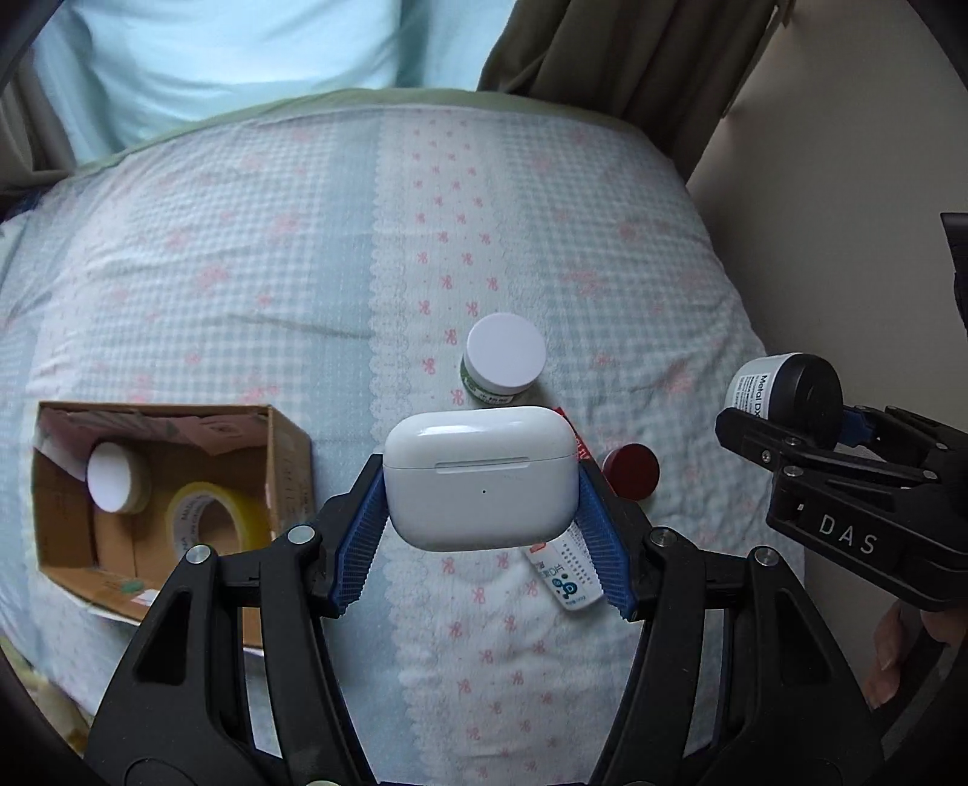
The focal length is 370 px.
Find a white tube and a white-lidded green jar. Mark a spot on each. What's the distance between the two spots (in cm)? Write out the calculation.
White tube: pixel (565, 572), depth ~ 25.9 cm
White-lidded green jar: pixel (501, 359), depth ~ 30.5 cm
Offset across the image ~ 17.6 cm
Depth offset = 30.5 - 25.9 = 4.6 cm
Straight-line distance = sqrt(offset across the image**2 + depth offset**2) = sqrt(17.6**2 + 4.6**2) = 18.2 cm
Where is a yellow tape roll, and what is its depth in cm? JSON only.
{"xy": [212, 519], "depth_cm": 25.5}
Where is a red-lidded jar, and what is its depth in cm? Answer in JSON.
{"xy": [633, 472], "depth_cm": 30.2}
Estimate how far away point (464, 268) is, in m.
0.388
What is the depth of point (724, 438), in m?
0.141
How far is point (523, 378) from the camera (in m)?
0.302
